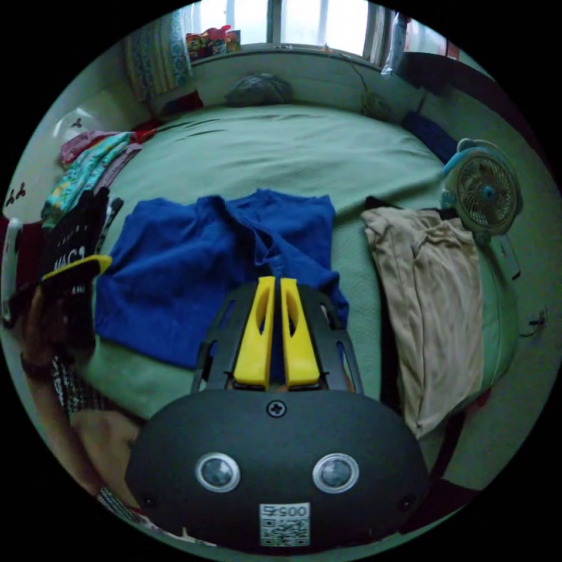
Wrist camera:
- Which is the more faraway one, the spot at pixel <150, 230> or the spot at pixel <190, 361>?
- the spot at pixel <150, 230>
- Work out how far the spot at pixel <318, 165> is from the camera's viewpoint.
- approx. 37 cm
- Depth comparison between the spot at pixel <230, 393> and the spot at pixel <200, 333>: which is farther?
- the spot at pixel <200, 333>
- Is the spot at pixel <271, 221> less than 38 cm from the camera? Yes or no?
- yes
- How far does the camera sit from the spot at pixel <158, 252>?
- approx. 26 cm
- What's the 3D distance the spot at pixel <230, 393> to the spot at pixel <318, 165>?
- approx. 49 cm
